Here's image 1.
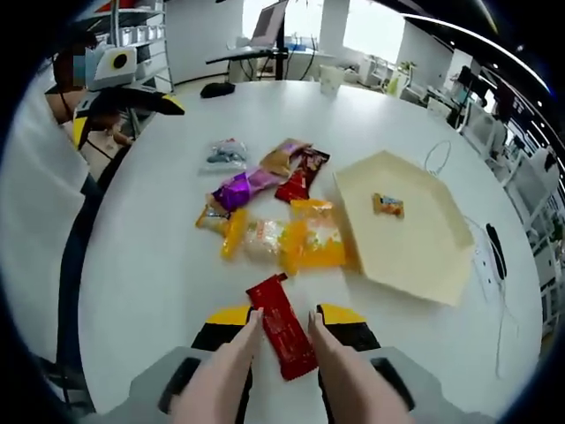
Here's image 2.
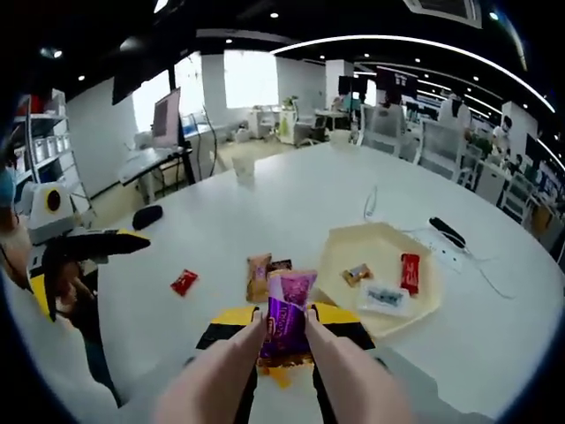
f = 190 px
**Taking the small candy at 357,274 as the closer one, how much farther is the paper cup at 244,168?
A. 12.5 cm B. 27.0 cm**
B

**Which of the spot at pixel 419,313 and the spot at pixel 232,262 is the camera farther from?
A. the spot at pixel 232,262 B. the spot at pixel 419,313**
A

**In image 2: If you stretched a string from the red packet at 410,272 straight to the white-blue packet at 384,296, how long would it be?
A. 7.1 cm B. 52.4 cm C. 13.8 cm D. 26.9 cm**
A

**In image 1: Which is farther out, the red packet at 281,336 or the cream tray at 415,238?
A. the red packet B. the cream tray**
B

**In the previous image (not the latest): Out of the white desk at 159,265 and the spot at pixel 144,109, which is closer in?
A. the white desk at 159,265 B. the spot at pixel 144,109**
A

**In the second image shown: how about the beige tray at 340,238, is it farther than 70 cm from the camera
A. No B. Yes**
A

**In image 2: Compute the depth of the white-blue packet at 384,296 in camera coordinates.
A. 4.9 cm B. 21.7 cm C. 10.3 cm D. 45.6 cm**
B

